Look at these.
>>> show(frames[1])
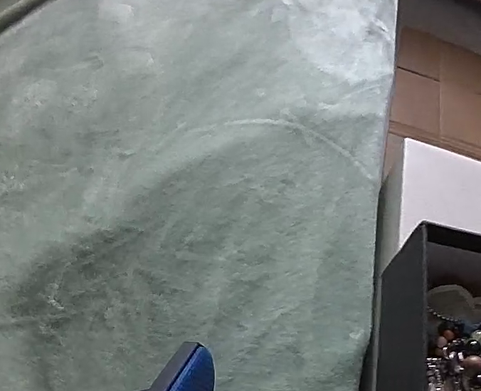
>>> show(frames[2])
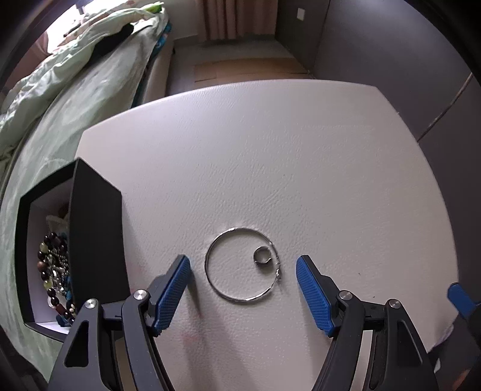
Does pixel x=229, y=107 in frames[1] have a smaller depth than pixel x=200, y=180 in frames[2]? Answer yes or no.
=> No
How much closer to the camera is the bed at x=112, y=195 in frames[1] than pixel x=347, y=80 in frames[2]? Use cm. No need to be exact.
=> 32 centimetres
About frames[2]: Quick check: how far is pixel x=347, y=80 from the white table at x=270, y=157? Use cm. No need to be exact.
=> ~82 centimetres
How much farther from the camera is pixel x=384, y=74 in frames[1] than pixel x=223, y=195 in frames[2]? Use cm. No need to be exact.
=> 24 centimetres
